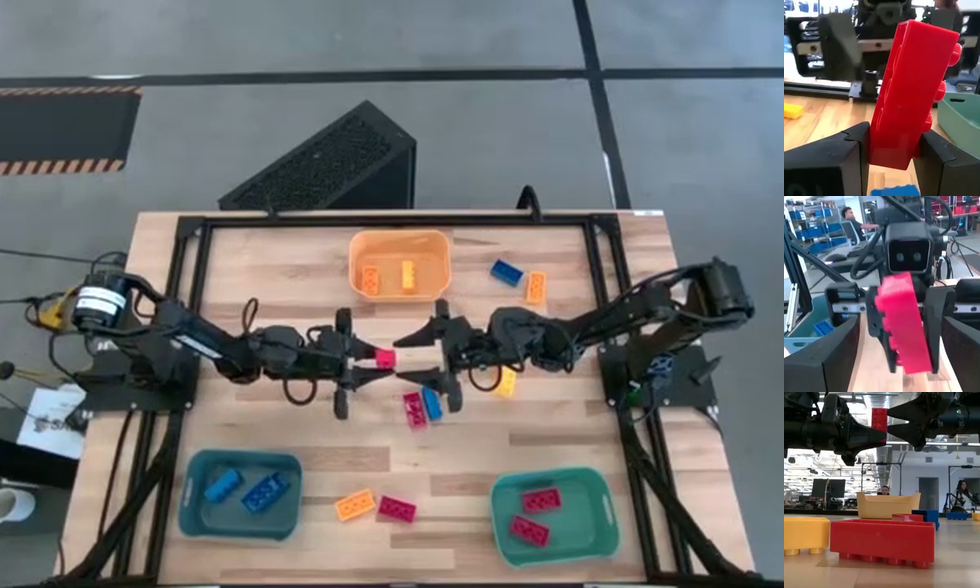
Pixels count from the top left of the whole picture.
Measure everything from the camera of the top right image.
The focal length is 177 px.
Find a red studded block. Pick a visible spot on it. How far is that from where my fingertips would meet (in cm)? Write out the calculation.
Where the fingertips would meet: at (889, 130), depth ≈ 11.0 cm
Red studded block: at (915, 81), depth ≈ 7.8 cm
Ahead = object depth - fingertip depth = 7.8 - 11.0 = -3.2 cm
Right of the fingertips ≈ 0.9 cm
Down from the fingertips ≈ -2.7 cm
Straight-line distance = sqrt(ahead^2 + right^2 + down^2) = sqrt((-3.2)^2 + 0.9^2 + (-2.7)^2) = 4.3 cm
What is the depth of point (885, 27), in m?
0.168
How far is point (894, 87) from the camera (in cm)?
7.9
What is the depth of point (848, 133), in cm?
8.4
